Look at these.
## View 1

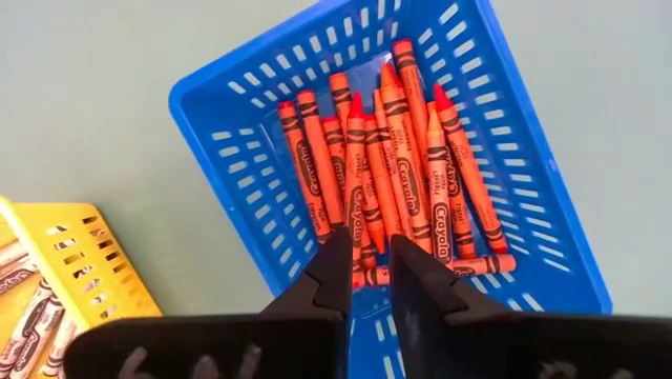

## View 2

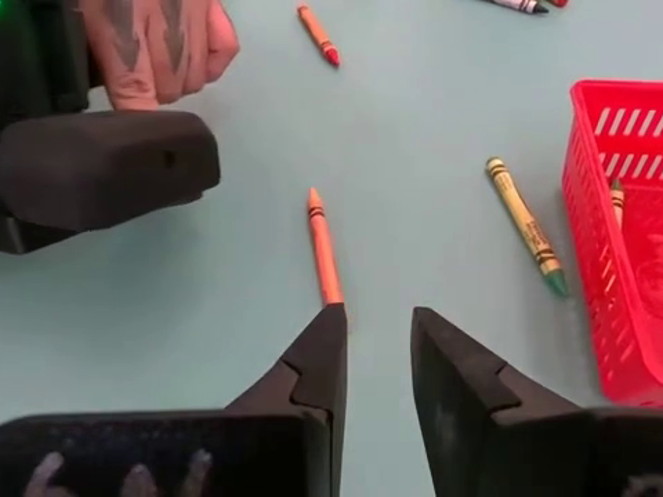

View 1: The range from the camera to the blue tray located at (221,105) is 13.9 centimetres.
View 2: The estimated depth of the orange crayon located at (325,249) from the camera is 22.7 centimetres.
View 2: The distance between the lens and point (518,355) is 19.4 centimetres.
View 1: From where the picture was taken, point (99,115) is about 17.7 centimetres away.
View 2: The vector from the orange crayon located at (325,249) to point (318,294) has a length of 2.4 centimetres.
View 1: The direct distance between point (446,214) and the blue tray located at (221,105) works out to 10.8 centimetres.
